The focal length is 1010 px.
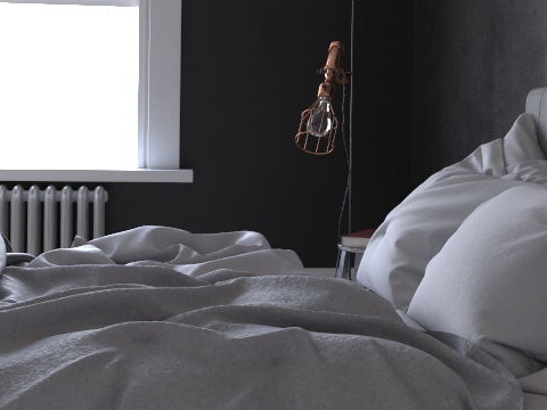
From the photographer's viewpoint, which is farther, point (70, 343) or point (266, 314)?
point (266, 314)

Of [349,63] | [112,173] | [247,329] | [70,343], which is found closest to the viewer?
[70,343]

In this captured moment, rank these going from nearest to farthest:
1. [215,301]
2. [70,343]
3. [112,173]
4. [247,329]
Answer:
[70,343] → [247,329] → [215,301] → [112,173]

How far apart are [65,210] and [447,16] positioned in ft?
7.51

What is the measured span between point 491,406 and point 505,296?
0.31 m

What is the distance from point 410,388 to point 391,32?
4.29 meters

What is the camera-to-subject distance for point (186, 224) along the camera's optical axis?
19.5 feet

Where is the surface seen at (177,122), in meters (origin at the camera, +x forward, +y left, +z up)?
(5.76, 0.55, 0.47)

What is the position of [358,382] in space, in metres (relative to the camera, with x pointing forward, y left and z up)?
(1.96, -0.16, -0.34)

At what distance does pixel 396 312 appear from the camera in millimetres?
2430

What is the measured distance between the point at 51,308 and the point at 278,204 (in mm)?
3759

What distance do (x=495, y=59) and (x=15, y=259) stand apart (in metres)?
2.38

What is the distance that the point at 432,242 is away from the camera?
298cm

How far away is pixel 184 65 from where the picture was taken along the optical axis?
588cm

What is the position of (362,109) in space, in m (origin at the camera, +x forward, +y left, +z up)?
(6.01, -0.54, 0.57)

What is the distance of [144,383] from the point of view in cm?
194

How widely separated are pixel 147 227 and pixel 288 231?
9.37ft

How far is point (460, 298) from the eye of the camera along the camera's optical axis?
7.51ft

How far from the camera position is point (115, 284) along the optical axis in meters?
2.74

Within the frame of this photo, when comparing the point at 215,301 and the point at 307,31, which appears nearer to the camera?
the point at 215,301

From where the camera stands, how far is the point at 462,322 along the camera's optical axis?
7.36 feet

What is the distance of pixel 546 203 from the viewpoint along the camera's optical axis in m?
2.28
